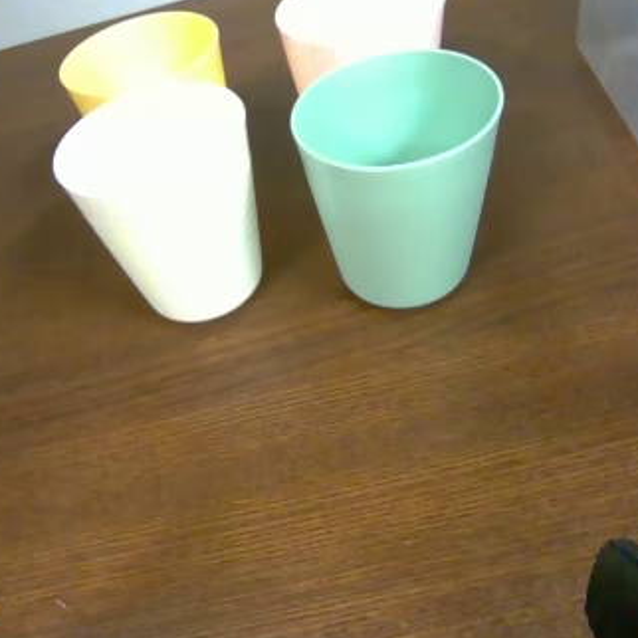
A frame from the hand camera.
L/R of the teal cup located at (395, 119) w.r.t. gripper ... right
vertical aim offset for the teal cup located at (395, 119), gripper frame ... 4cm up
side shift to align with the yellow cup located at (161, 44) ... 7cm left
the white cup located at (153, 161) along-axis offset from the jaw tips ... 22cm
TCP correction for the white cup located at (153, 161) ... 6cm left, 2cm up
